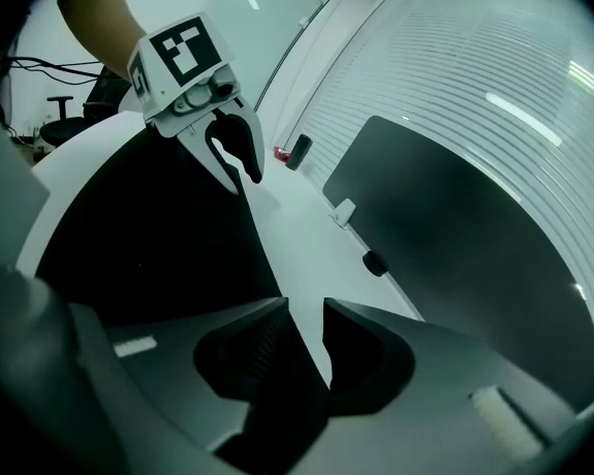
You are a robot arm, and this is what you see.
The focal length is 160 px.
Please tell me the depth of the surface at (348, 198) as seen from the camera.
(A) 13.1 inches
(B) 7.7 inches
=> A
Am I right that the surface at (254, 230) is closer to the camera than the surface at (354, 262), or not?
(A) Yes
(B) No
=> A
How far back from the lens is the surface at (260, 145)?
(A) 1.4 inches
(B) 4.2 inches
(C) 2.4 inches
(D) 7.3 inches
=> D
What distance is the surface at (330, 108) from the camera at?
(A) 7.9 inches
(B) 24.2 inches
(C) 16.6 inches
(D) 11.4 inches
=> C
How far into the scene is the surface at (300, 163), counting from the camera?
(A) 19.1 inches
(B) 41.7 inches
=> A
